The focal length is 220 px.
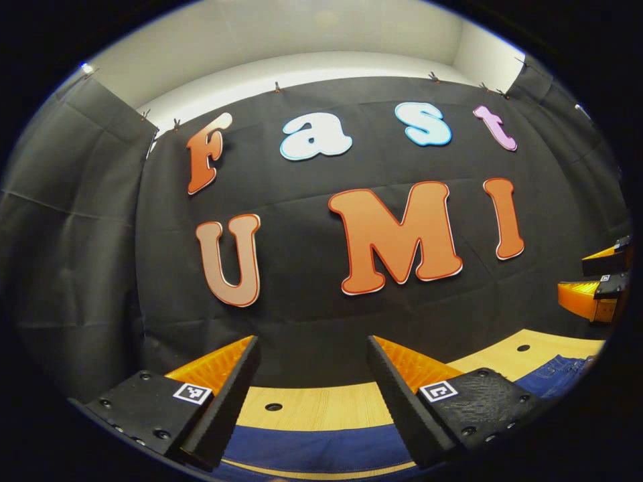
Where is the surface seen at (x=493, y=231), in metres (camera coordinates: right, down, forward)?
(0.542, -0.039, 0.517)

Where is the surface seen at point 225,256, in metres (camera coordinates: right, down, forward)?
(-0.313, 0.055, 0.649)

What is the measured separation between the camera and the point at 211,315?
2.124 ft

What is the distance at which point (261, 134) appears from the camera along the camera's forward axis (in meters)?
0.675

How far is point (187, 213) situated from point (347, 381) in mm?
915

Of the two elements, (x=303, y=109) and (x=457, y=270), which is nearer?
(x=457, y=270)

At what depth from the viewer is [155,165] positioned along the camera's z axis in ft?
2.294

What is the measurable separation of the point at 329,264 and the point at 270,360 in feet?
1.438

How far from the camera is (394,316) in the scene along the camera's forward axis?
0.588 m

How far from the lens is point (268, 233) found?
63.5cm

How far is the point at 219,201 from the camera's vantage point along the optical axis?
66.4cm

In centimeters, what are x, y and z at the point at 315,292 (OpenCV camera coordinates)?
(-1.6, 17.3, 61.2)

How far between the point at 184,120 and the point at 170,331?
1.102 m

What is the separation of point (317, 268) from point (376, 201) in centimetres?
27.9

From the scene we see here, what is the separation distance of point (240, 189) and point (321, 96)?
0.552 meters

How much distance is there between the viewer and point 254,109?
0.695m

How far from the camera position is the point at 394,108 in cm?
60.4

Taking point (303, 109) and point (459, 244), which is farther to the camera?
point (303, 109)

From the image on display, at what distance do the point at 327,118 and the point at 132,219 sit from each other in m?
0.887

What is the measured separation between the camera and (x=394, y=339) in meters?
0.586

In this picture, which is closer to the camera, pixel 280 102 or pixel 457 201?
pixel 457 201
